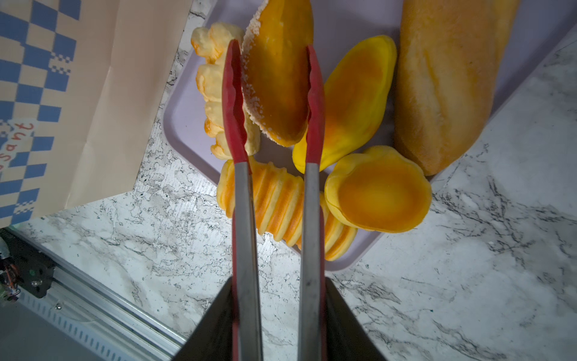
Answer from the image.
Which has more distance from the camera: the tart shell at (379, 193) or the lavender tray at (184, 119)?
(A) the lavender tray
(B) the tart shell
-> (A)
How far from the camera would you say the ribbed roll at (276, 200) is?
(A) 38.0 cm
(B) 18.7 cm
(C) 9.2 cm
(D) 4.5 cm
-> (B)
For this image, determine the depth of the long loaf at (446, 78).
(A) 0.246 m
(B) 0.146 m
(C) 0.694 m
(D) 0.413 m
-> (B)
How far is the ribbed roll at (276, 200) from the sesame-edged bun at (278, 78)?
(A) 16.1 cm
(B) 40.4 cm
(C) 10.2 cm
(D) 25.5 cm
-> (C)
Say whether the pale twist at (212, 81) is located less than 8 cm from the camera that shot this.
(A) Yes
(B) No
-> (B)
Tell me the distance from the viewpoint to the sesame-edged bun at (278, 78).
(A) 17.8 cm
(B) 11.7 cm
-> (B)
